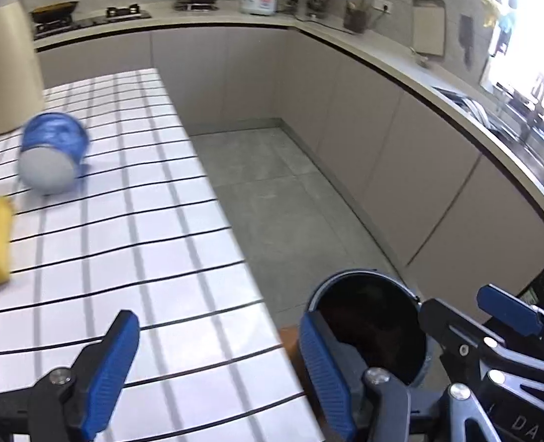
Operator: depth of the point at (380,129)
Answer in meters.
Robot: 1.29 m
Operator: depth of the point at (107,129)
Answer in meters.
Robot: 0.35 m
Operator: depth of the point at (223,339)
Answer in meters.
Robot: 0.19 m
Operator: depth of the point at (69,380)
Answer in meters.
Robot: 0.06 m
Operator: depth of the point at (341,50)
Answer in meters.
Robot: 1.36 m
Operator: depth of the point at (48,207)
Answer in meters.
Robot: 0.24 m
